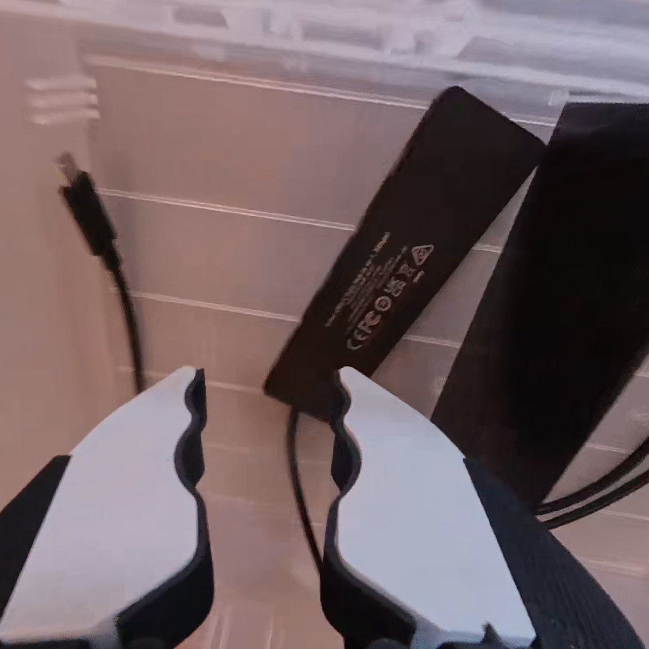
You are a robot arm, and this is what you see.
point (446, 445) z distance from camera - 9.7 cm
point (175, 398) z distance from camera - 10.5 cm
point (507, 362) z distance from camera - 13.3 cm
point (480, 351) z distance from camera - 15.4 cm
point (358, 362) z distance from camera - 16.5 cm
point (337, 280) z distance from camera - 15.2 cm
